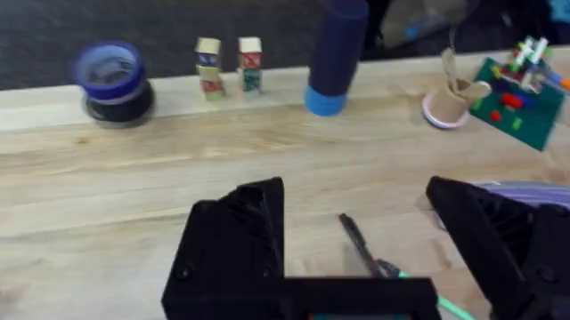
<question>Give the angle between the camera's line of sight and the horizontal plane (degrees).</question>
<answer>62°</answer>
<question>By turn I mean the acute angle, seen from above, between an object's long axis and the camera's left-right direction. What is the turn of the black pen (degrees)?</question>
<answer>63°</answer>
